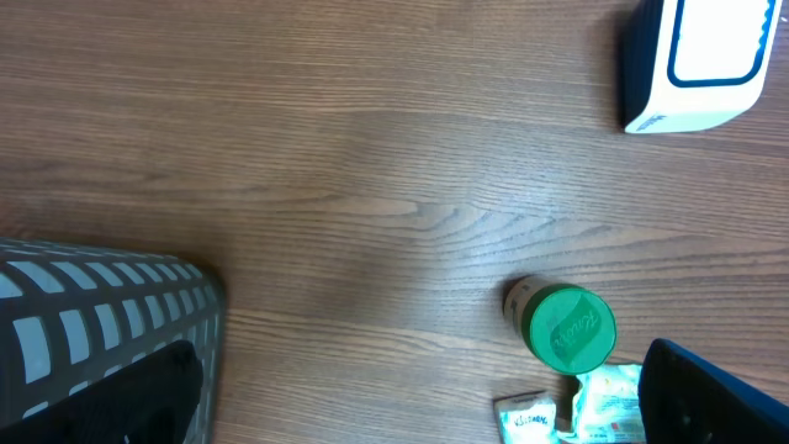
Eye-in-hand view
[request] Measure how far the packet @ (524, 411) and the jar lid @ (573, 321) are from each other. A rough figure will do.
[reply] 4in
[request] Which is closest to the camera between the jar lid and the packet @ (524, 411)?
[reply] The jar lid
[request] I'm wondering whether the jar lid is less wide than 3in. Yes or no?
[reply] Yes
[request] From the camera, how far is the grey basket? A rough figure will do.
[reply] 8in
